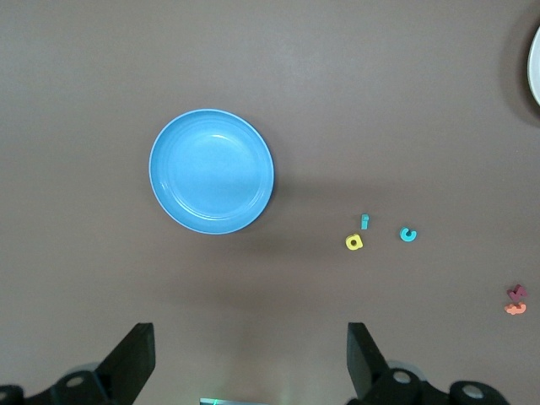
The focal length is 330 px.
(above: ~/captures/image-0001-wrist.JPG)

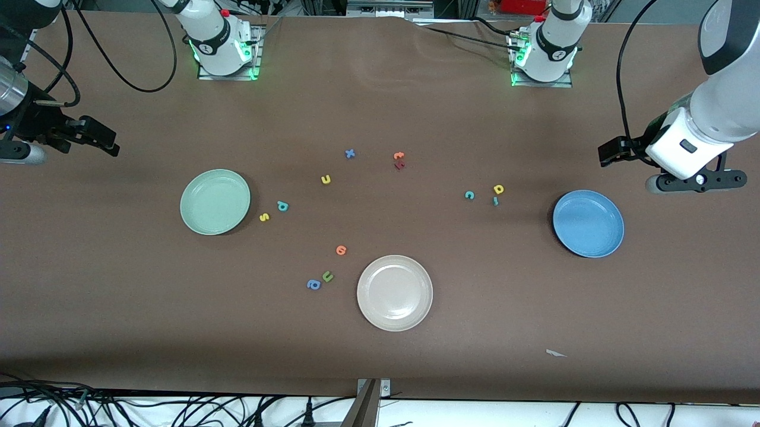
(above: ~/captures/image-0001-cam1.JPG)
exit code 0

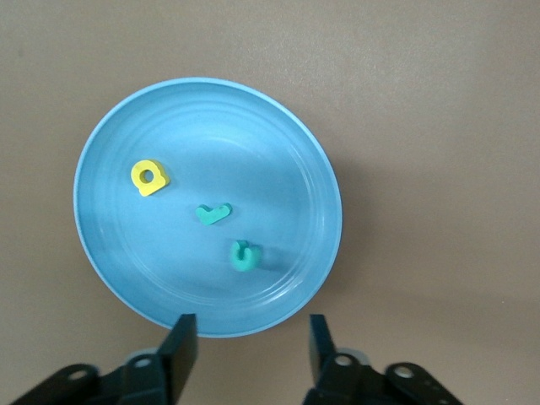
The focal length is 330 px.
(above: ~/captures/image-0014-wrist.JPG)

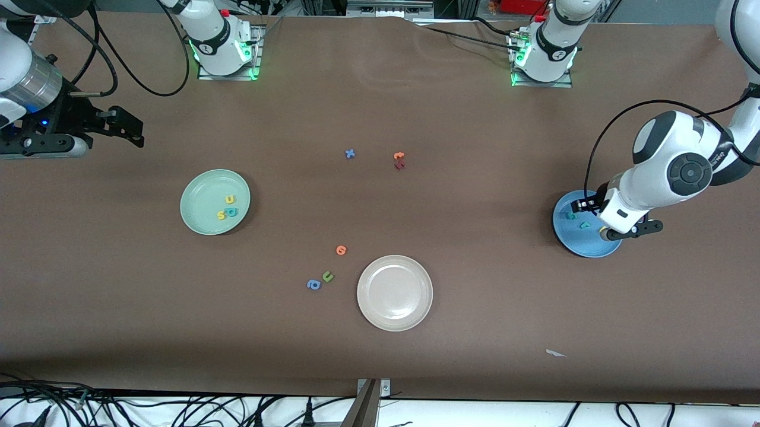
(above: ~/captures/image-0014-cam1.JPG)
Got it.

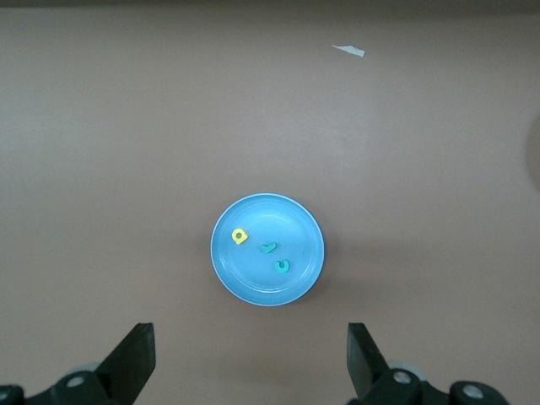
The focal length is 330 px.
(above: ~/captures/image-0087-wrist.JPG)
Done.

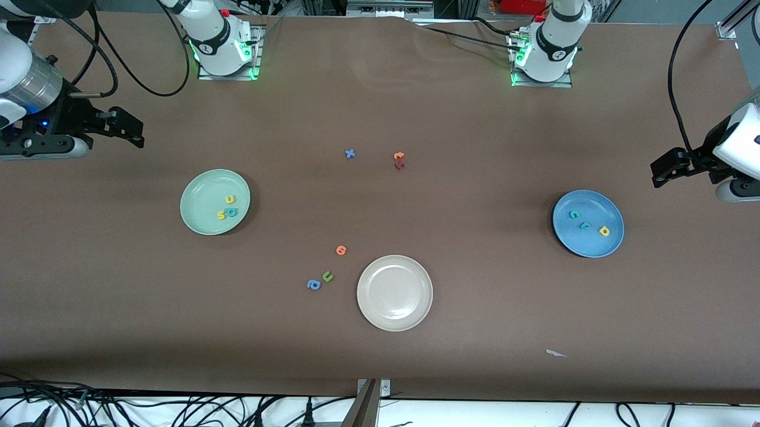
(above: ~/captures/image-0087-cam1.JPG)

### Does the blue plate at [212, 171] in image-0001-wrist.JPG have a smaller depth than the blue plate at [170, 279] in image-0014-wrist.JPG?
no

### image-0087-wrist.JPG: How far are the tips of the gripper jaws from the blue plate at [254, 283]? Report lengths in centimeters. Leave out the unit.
43.6

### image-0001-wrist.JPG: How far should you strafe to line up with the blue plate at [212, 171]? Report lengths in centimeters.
left by 8.8

